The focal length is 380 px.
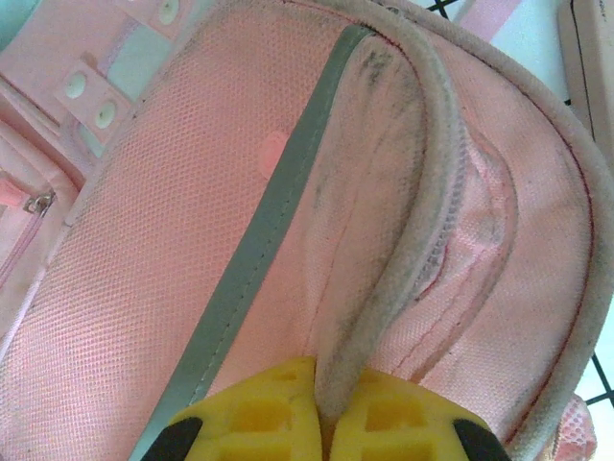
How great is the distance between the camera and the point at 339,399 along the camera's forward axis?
66mm

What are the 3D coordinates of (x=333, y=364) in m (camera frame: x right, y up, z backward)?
(0.005, -0.026, -0.074)

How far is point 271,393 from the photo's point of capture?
0.230 feet

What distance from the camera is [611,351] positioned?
0.868 feet

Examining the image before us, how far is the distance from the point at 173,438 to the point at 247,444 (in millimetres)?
11

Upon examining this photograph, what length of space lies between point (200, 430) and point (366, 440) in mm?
26

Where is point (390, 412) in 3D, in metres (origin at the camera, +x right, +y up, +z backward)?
(0.015, -0.031, -0.065)

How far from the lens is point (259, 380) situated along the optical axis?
0.075 m

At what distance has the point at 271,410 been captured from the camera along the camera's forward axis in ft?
0.218

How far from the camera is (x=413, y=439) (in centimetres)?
5.8

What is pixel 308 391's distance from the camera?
0.071 m

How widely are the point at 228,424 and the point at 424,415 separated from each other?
0.032 metres

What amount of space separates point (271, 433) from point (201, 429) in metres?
0.011

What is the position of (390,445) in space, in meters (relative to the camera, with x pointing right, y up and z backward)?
(0.013, -0.032, -0.057)

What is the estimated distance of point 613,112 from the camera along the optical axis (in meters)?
0.254

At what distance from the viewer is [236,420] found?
0.204 feet
